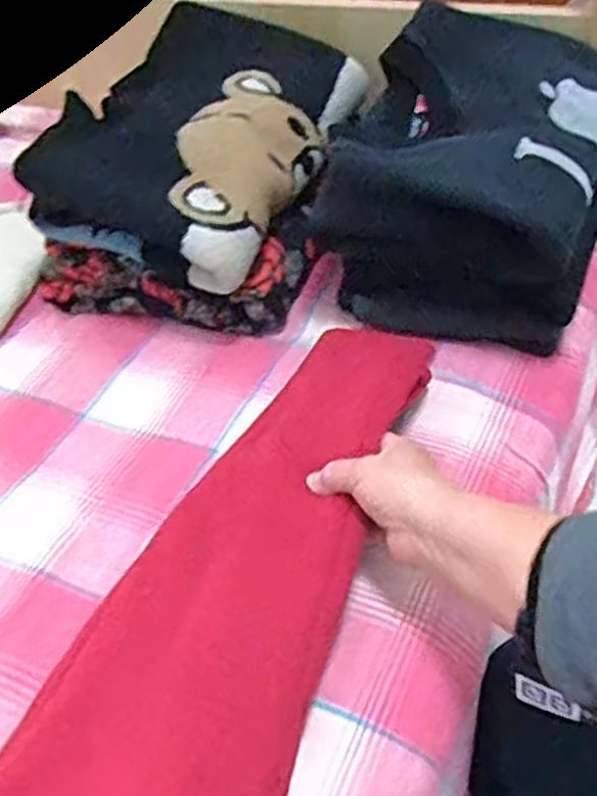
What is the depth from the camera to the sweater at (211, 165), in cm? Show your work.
Opposite edges: (269, 22), (107, 251)
Physical span across the view ≈ 26.7 cm
Apparent span = sqrt((269 - 107)^2 + (251 - 22)^2) = 281 px
Focal length ≈ 790 px
Depth = focal length * physical span / apparent span = 790 * 26.7 / 281 = 75.1 cm
